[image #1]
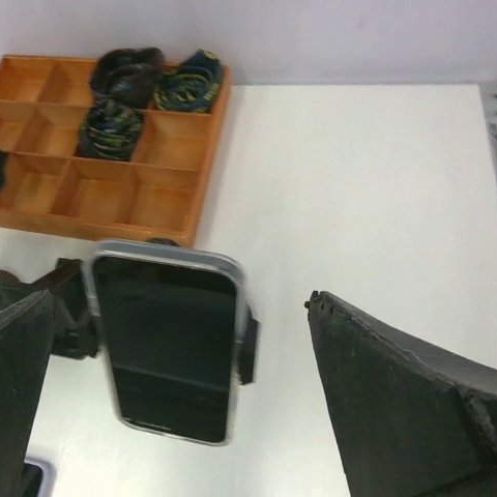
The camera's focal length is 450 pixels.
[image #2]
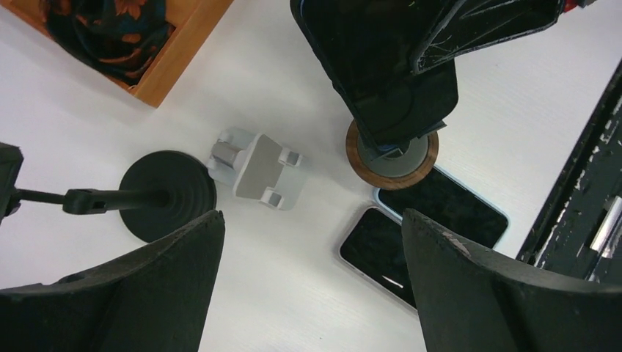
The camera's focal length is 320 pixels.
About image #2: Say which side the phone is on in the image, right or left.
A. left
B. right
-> B. right
